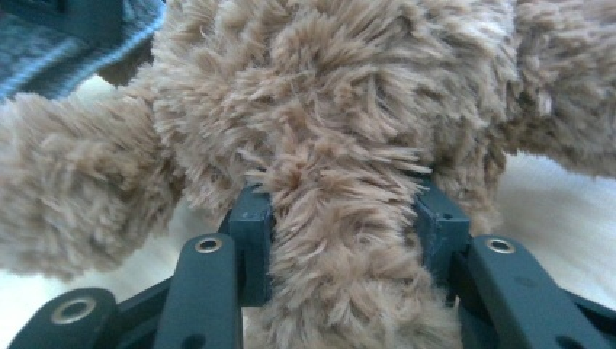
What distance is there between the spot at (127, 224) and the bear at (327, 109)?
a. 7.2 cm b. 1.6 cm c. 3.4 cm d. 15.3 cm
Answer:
a.
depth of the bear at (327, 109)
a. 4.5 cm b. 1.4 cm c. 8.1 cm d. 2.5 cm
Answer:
c.
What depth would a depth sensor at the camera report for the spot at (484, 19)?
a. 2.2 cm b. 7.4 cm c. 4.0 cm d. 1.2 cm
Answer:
b.
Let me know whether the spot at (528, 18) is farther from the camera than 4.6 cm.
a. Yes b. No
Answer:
a.
